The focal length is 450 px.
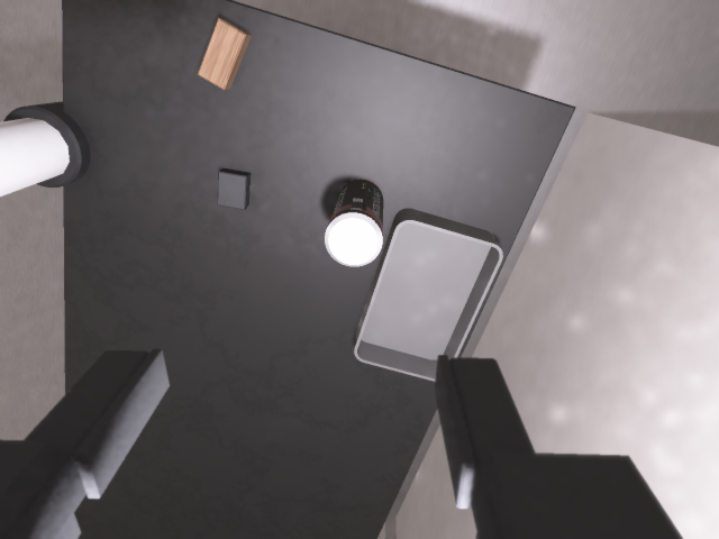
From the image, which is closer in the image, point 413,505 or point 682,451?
point 682,451

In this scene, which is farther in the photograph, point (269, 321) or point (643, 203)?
point (643, 203)

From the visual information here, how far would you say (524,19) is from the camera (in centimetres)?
106.4

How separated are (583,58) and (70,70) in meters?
1.09

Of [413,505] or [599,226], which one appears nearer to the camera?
[599,226]

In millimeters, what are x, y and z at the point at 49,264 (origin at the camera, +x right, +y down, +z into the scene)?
(-968, -16, 1412)

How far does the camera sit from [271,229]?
0.55 meters

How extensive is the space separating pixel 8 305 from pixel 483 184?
1.64 meters

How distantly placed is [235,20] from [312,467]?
627mm

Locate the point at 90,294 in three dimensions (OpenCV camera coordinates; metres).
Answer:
(-0.360, 0.034, 0.604)

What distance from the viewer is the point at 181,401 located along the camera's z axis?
0.68m

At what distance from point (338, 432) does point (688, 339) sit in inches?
20.74

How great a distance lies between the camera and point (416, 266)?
558 mm

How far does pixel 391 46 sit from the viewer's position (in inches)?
43.43

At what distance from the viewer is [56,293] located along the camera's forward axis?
4.775ft

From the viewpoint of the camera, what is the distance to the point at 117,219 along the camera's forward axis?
55.6cm

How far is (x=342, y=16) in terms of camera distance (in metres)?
1.08
